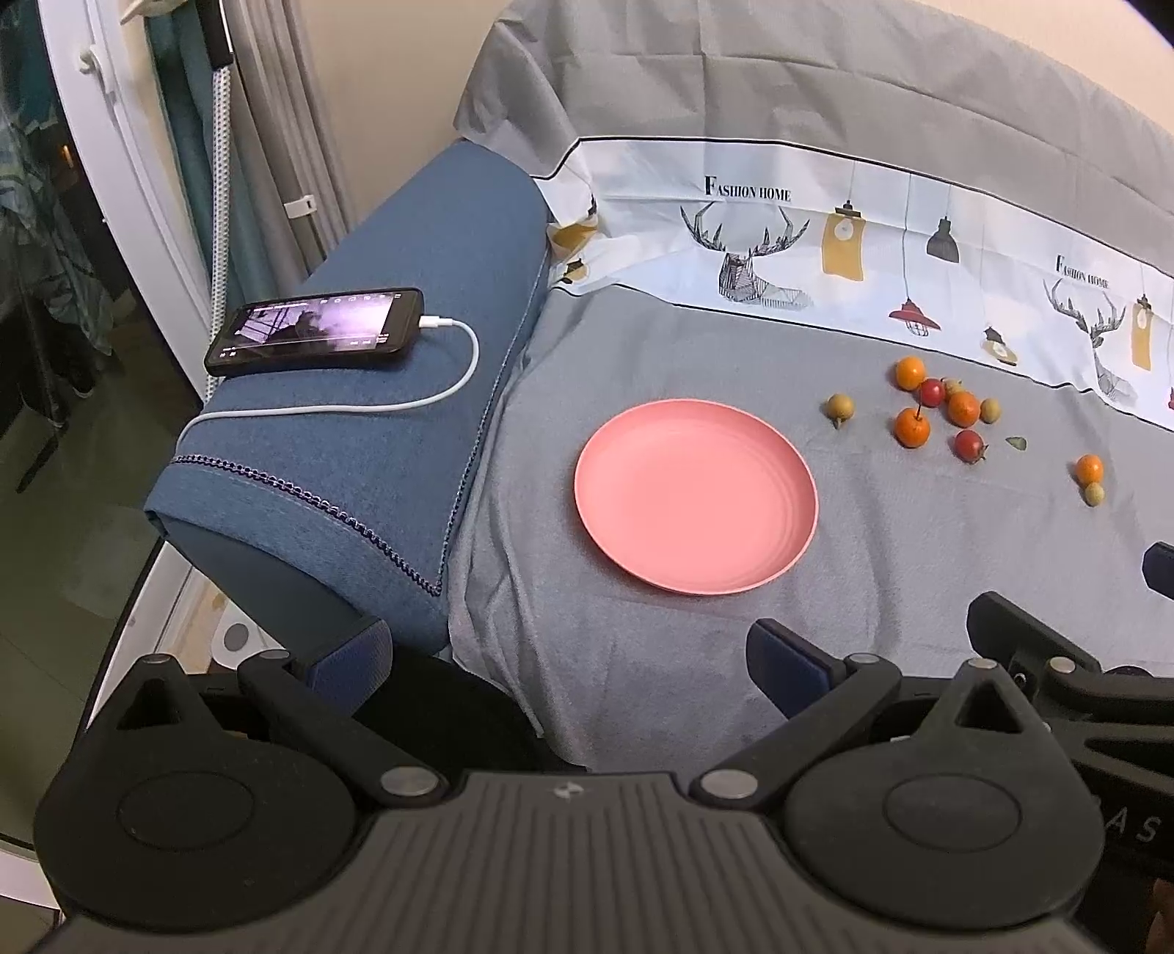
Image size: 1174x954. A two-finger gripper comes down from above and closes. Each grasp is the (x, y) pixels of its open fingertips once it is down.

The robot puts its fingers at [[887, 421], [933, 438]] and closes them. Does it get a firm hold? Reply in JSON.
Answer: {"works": true}

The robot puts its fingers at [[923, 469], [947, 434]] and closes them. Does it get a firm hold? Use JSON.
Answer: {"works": false, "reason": "misses"}

